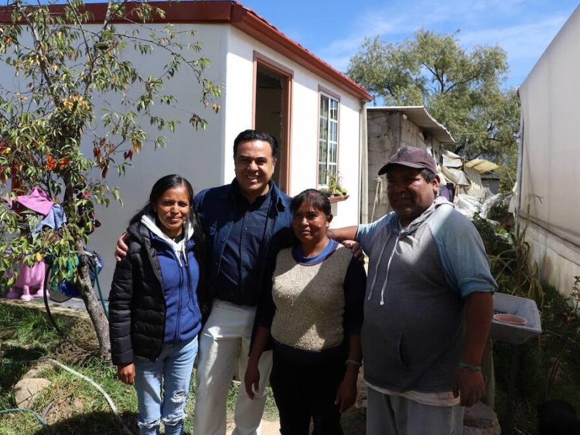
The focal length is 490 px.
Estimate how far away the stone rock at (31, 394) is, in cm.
316.0
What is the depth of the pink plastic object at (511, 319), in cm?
269.1
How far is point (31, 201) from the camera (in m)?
3.178
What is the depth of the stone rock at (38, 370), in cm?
340.4
